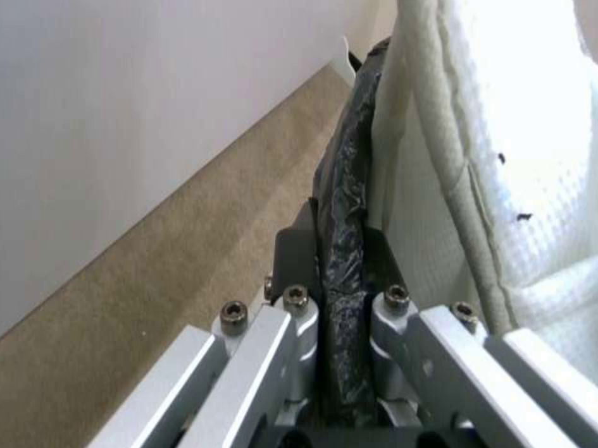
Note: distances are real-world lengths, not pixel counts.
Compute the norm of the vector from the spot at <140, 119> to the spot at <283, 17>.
Estimated: 35.8 cm.
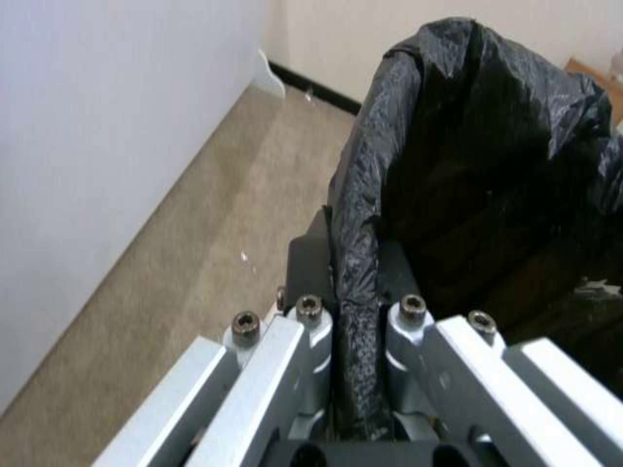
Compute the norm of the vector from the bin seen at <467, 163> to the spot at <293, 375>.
Estimated: 12.7 cm.
